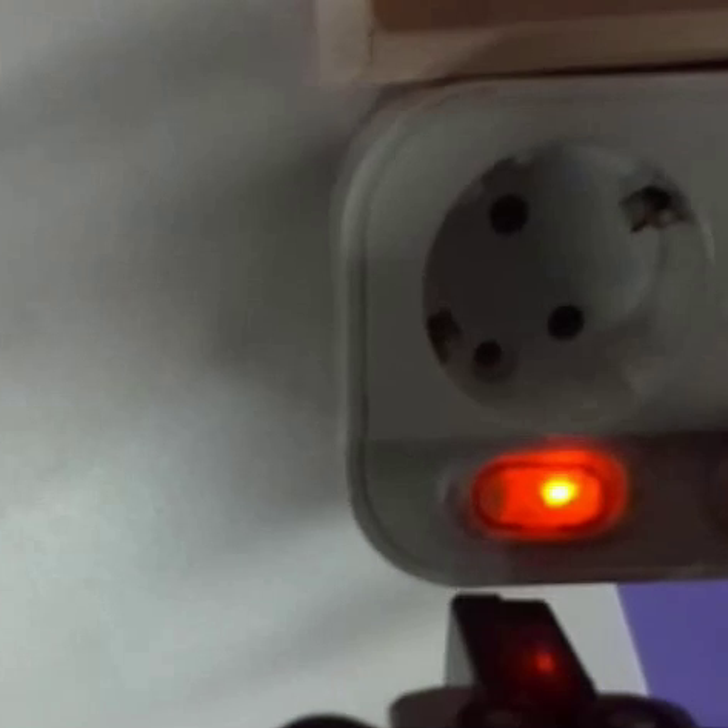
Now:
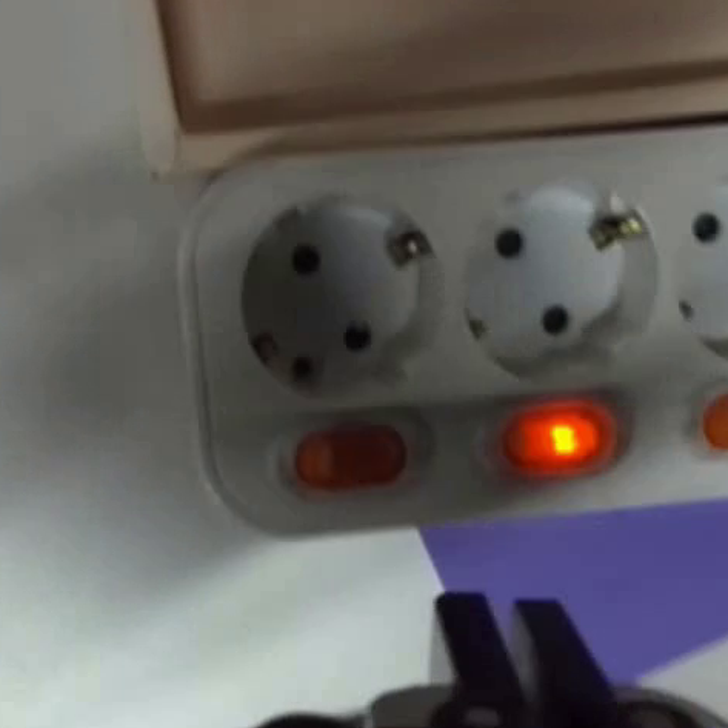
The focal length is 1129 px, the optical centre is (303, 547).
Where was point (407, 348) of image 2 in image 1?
[634, 347]
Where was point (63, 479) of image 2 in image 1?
[161, 435]
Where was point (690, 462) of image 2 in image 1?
out of view
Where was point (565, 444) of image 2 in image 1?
out of view
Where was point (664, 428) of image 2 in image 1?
out of view
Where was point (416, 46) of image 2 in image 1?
out of view
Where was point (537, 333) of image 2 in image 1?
out of view
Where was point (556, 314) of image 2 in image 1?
out of view
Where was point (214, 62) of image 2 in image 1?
out of view
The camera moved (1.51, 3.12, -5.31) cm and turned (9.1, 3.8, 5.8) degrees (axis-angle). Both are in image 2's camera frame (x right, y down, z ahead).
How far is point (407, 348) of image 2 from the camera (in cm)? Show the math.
In image 1: (634, 347)
Lens distortion: small
With the camera's turn undone = (634, 347) rotated by (-9.1, -3.8, -5.8) degrees = (537, 502)
Parallax in y = 502 - 348 = 154 px
Pixels from centre = 502 - 547 = -45 px
Depth = (focal length × move down - pixels from centre × move ahead) / parallax = (1129 × 3.12 - (-45) × (-5.31)) / 154 = (3522.48 - 238.95) / 154 = 3283.53 / 154 = 21.3 cm
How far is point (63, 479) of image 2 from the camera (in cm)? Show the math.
In image 1: (161, 435)
Lens distortion: small
With the camera's turn undone = (161, 435) rotated by (-9.1, -3.8, -5.8) degrees = (83, 633)
Parallax in y = 633 - 479 = 154 px
Pixels from centre = 633 - 547 = 86 px
Depth = (focal length × move down - pixels from centre × move ahead) / parallax = (1129 × 3.12 - 86 × (-5.31)) / 154 = (3522.48 - (-456.66)) / 154 = 3979.14 / 154 = 25.8 cm
